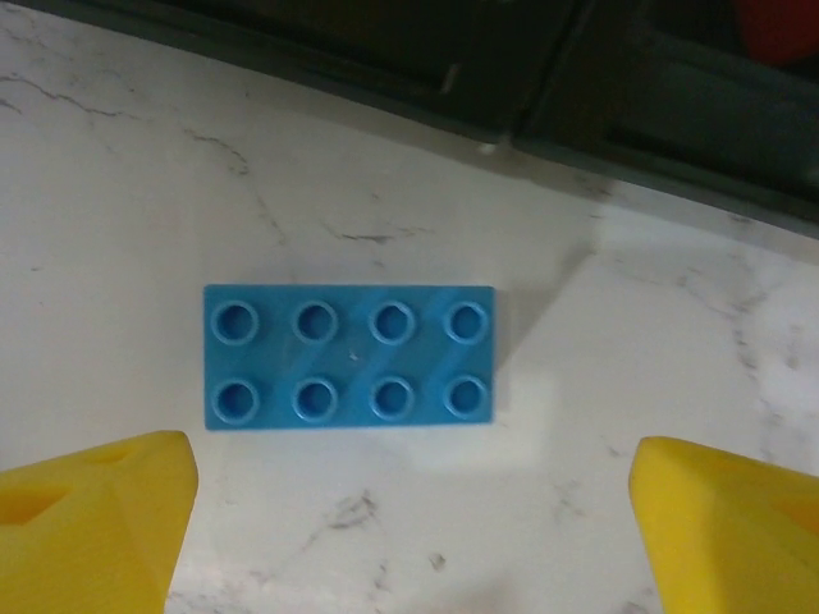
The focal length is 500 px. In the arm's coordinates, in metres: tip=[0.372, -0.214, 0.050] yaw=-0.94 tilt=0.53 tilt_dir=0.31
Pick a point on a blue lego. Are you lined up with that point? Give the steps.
Blue lego: at (300, 357)
Spot straight below the gripper: (402, 440)
Gap right in the picture: about -0.022 m
Gap up in the picture: about 0.017 m
Picture right, in the arm's axes = (cos(yaw), sin(yaw)) = (cos(-0.94), sin(-0.94)) = (0.590, -0.808)
Picture up, in the arm's axes = (-sin(yaw), cos(yaw)) = (0.808, 0.590)
Move = gap right * picture right + gap up * picture up = -0.022 * (0.590, -0.808) + 0.017 * (0.808, 0.590) = (0.001, 0.028) m
Target = tip + move = (0.372, -0.214) + (0.001, 0.028) = (0.373, -0.186) m
Distance to move = sqrt(0.001^2 + 0.028^2) = 0.028 m
Lined up (within 0.02 m)? 0.028 >= 0.02, so no
